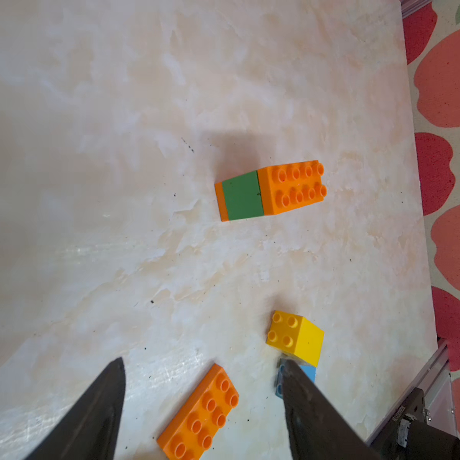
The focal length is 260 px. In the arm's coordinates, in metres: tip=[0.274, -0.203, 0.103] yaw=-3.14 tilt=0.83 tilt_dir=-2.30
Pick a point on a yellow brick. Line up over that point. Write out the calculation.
Yellow brick: at (294, 336)
Spot straight below the gripper: (120, 321)
Offset right in the image ≈ 0.145 m
Offset up in the image ≈ -0.026 m
Image right, in the arm's axes = (cos(yaw), sin(yaw)) = (cos(-3.14), sin(-3.14)) = (-1.000, -0.002)
Image up, in the arm's axes = (-sin(yaw), cos(yaw)) = (0.002, -1.000)
Move = offset right * image right + offset up * image up = 0.145 * (-1.000, -0.002) + (-0.026) * (0.002, -1.000) = (-0.145, 0.026) m
Target = tip + move = (0.274, -0.203) + (-0.145, 0.026) = (0.129, -0.177) m
Distance to move = sqrt((-0.145)^2 + 0.026^2) = 0.147 m
Lined up already (within 0.02 m)? 0.147 >= 0.02, so no
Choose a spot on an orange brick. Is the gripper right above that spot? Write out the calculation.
Orange brick: at (186, 438)
Spot straight below the gripper: (120, 321)
Offset right in the image ≈ 0.045 m
Offset up in the image ≈ -0.078 m
Image right, in the arm's axes = (cos(yaw), sin(yaw)) = (cos(-3.14), sin(-3.14)) = (-1.000, -0.002)
Image up, in the arm's axes = (-sin(yaw), cos(yaw)) = (0.002, -1.000)
Move = offset right * image right + offset up * image up = 0.045 * (-1.000, -0.002) + (-0.078) * (0.002, -1.000) = (-0.045, 0.078) m
Target = tip + move = (0.274, -0.203) + (-0.045, 0.078) = (0.229, -0.125) m
Distance to move = sqrt((-0.045)^2 + 0.078^2) = 0.090 m
Lined up (within 0.02 m)? 0.090 >= 0.02, so no
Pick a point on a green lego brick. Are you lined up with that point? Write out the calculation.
Green lego brick: at (243, 198)
Spot straight below the gripper: (120, 321)
Offset right in the image ≈ 0.080 m
Offset up in the image ≈ 0.081 m
Image right, in the arm's axes = (cos(yaw), sin(yaw)) = (cos(-3.14), sin(-3.14)) = (-1.000, -0.002)
Image up, in the arm's axes = (-sin(yaw), cos(yaw)) = (0.002, -1.000)
Move = offset right * image right + offset up * image up = 0.080 * (-1.000, -0.002) + 0.081 * (0.002, -1.000) = (-0.080, -0.081) m
Target = tip + move = (0.274, -0.203) + (-0.080, -0.081) = (0.194, -0.284) m
Distance to move = sqrt((-0.080)^2 + (-0.081)^2) = 0.114 m
Lined up (within 0.02 m)? 0.114 >= 0.02, so no
